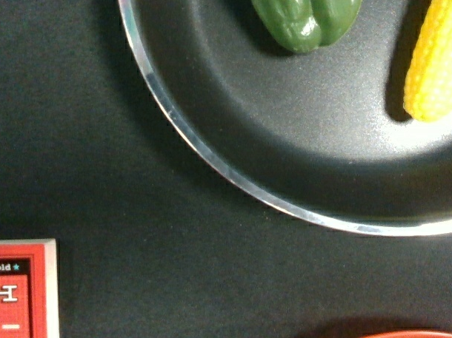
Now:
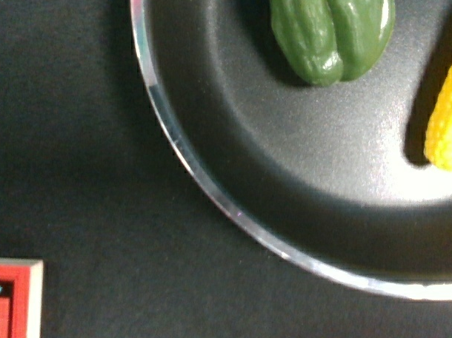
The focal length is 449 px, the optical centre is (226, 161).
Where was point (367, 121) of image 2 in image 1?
[349, 83]
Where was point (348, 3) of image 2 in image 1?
out of view
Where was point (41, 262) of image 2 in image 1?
[53, 240]
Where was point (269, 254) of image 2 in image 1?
[267, 215]
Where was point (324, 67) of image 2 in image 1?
[302, 33]
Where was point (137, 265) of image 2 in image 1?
[144, 236]
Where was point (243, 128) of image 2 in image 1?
[232, 99]
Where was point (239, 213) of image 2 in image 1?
[234, 173]
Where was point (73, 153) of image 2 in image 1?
[75, 136]
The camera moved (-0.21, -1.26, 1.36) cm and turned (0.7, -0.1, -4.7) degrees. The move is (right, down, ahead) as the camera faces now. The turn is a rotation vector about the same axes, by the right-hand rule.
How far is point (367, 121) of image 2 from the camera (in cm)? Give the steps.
Same point in image 1: (349, 83)
Lens distortion: small
Without the rotation = (349, 83) rotated by (-0.7, 0.1, 4.7) degrees = (355, 99)
Shift in y = 99 − 121 = -22 px
Pixels from centre = 99 − 161 = -62 px
Depth = (focal length × move down − pixels from centre × move ahead) ÷ shift = (449 × (-1.26) − (-62) × 1.36) ÷ (-22) = (-565.74 − (-84.32)) ÷ (-22) = -481.42 ÷ (-22) = 21.9 cm
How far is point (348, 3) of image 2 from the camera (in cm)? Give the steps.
Same point in image 1: out of view, so can't triangulate
Depth ≈ 17.3 cm
